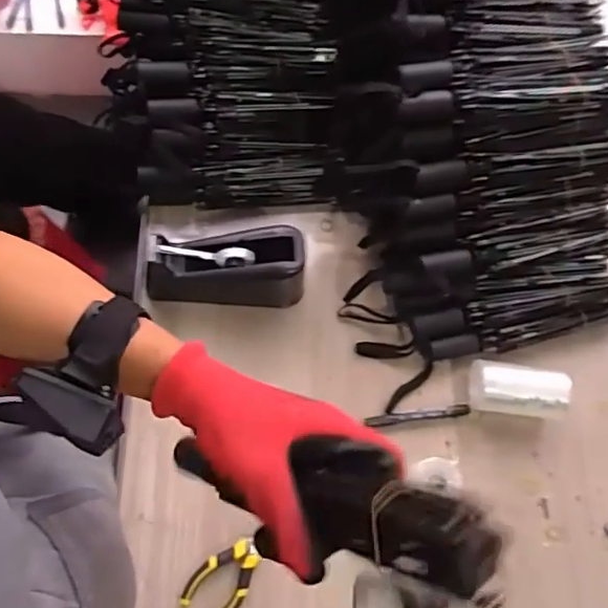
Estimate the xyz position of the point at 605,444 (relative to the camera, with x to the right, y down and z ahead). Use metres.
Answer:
(0.378, 0.177, 0.807)

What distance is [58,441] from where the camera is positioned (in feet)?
1.629

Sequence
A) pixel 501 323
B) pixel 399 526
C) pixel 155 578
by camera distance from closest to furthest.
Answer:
pixel 399 526
pixel 155 578
pixel 501 323

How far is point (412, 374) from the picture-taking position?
2.535ft

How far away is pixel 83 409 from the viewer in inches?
13.82

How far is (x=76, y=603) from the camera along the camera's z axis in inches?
14.82

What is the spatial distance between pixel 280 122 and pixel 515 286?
35.9 centimetres

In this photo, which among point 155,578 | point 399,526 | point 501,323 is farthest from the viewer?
point 501,323

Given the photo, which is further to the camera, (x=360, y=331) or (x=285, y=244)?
(x=360, y=331)

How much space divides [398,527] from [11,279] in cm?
26.3

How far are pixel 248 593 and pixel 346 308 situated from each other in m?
0.357

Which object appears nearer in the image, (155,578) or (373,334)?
(155,578)

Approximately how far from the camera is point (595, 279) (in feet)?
2.545

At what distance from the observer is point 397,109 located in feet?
2.157

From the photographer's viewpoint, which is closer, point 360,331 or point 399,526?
point 399,526

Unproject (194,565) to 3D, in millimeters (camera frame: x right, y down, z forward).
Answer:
(-124, 292, 669)

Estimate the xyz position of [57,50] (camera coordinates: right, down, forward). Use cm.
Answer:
(-60.8, -62.3, 139.0)

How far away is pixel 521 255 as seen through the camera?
74.9cm

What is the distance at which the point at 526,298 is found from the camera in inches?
30.14

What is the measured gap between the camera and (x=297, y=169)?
0.784 meters

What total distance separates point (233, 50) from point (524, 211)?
40.5cm

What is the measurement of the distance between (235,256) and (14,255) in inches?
14.15

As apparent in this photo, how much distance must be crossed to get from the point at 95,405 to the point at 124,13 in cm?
54.2
